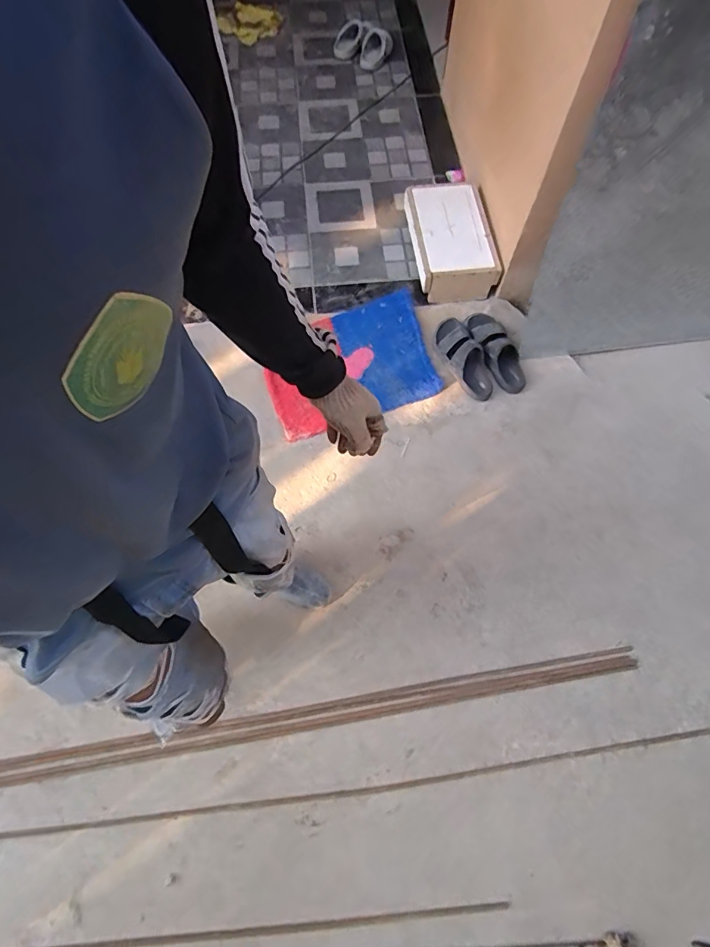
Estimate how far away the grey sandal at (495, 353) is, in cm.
175.9
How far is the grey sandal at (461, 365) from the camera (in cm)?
174.1
